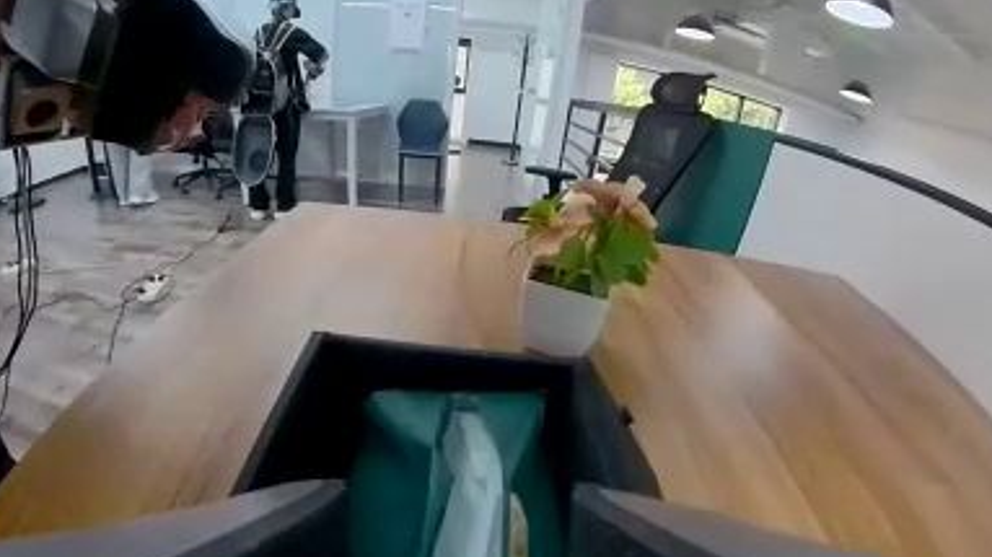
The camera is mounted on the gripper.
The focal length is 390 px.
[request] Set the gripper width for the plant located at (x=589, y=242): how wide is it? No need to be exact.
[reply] Around 9 centimetres across.
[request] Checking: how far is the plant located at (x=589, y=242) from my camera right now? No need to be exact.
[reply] Its depth is about 27 centimetres.
